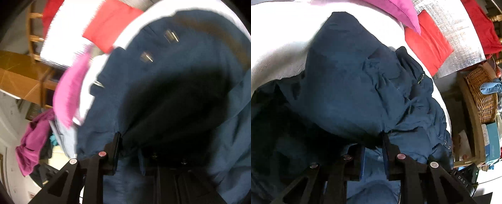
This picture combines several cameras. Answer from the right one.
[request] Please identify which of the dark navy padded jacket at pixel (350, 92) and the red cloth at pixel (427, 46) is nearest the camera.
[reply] the dark navy padded jacket
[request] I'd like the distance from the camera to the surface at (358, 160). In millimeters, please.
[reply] 77 millimeters
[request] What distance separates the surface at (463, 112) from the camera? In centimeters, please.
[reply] 86.3 centimeters
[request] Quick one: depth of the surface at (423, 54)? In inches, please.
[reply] 22.5 inches
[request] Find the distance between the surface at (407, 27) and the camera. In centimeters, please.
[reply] 50.2 centimeters
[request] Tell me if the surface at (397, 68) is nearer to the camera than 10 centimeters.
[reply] no
